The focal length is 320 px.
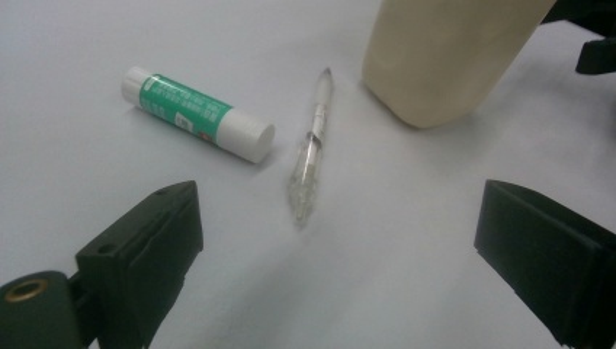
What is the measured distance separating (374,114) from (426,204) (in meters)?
0.08

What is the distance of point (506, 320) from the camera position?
0.514ft

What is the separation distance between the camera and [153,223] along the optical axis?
2.70 inches

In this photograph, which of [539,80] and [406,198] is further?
[539,80]

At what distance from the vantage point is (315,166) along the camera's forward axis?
0.19 metres

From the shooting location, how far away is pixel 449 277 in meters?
0.17

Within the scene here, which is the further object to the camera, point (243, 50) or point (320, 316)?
point (243, 50)

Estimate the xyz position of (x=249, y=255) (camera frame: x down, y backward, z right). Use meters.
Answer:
(0.040, -0.157, -0.029)

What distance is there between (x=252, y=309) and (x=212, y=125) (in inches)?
3.97

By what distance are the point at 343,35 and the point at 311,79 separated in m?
0.09

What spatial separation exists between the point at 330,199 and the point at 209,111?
3.41 inches

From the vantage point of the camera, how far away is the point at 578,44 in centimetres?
39.0

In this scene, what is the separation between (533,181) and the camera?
22.4 centimetres

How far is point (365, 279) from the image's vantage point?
158mm

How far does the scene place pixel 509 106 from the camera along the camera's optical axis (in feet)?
0.92

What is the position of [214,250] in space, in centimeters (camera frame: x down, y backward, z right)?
(3.7, -15.5, -4.6)

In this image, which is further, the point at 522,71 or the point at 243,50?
the point at 522,71

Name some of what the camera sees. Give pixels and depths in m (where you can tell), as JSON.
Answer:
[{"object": "clear pen", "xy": [311, 149]}, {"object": "glue stick", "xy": [198, 114], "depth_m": 0.182}]
